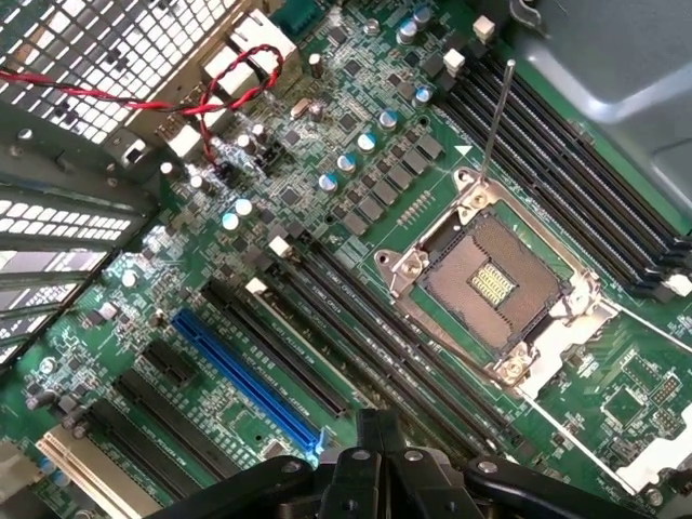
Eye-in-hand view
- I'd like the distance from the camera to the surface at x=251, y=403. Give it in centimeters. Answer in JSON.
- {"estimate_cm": 21.0}
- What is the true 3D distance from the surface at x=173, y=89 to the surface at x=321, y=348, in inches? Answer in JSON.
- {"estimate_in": 5.2}
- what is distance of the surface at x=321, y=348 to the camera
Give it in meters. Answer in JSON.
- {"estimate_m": 0.208}
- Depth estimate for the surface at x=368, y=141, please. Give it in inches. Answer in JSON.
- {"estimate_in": 7.8}
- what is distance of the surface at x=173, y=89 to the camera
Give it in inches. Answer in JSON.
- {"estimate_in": 7.0}
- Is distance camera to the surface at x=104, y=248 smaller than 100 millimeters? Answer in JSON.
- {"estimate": false}
